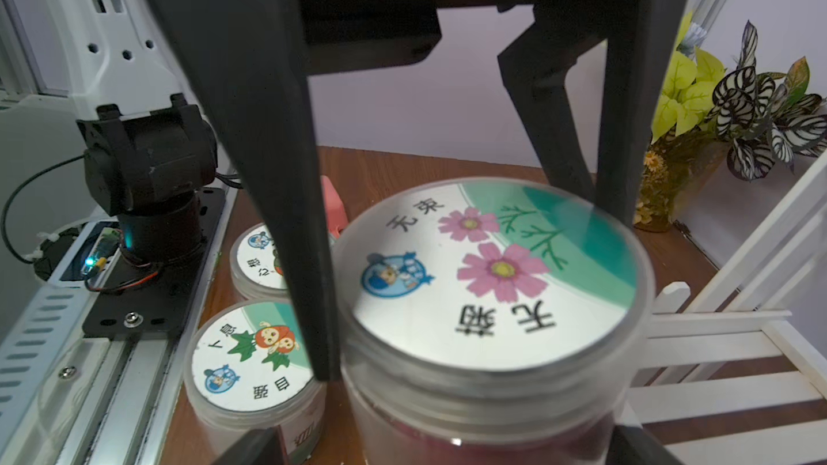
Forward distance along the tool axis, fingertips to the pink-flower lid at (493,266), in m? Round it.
0.02
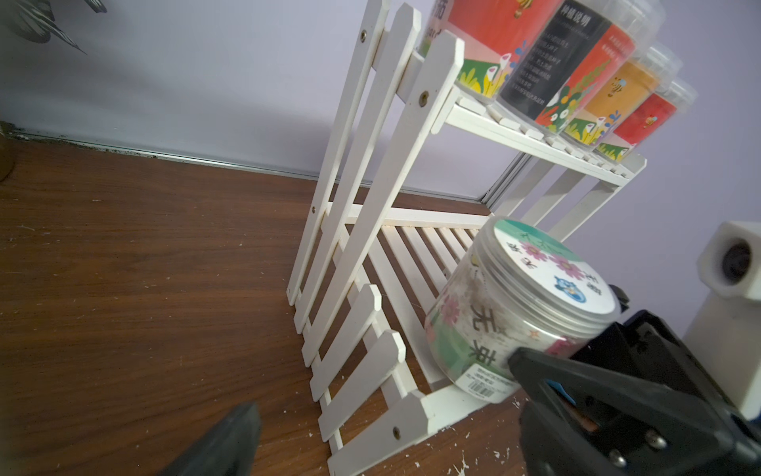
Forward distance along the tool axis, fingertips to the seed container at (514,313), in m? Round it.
0.05
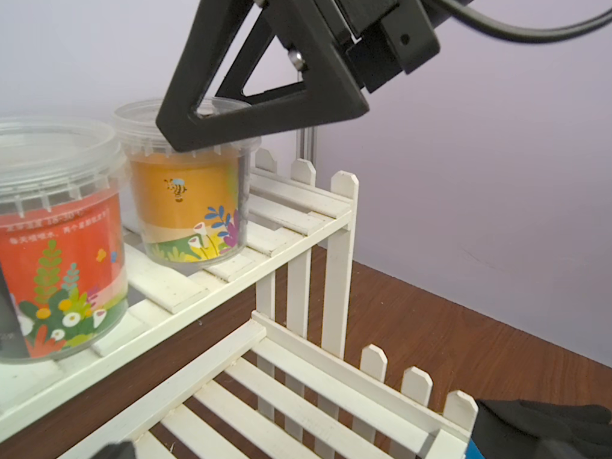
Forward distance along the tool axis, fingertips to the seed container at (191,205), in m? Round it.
0.10
